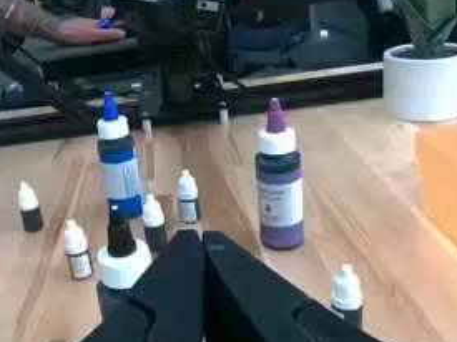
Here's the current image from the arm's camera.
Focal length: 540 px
<question>What's the camera depth reading for the bottle at (x=280, y=175)?
A) 693 millimeters
B) 138 millimeters
C) 405 millimeters
D) 236 millimeters</question>
<answer>C</answer>
<question>Width of the bottle at (x=280, y=175) please.
A) 33 millimeters
B) 68 millimeters
C) 48 millimeters
D) 98 millimeters</question>
<answer>A</answer>
<question>Guess the length of the bottle at (x=280, y=175).
A) 52 millimeters
B) 35 millimeters
C) 116 millimeters
D) 78 millimeters</question>
<answer>C</answer>
